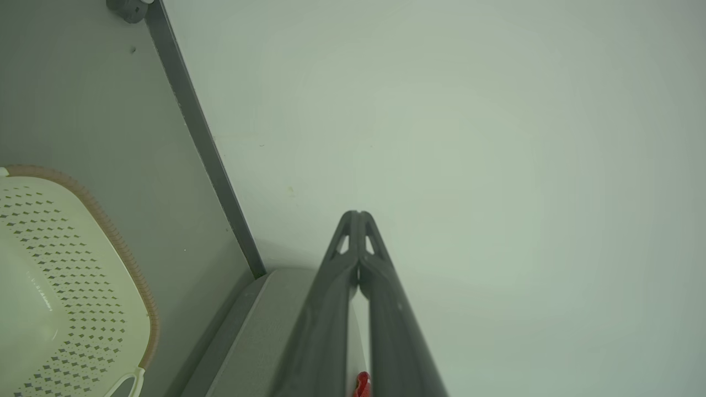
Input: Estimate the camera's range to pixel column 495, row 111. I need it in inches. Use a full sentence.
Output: From the lens, pixel column 495, row 111 is about 21.8 inches away.
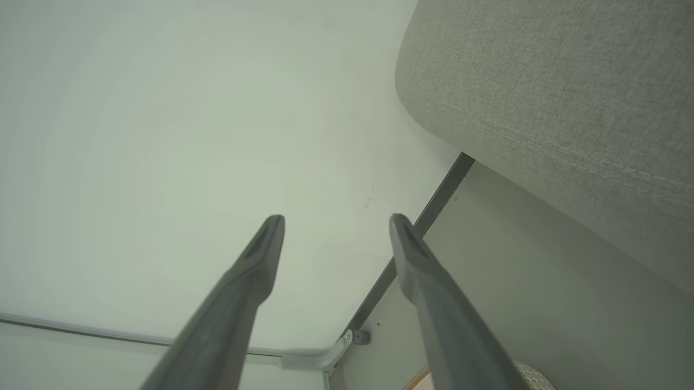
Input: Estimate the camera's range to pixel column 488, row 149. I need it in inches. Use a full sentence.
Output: From the lens, pixel column 488, row 149 is about 10.7 inches away.
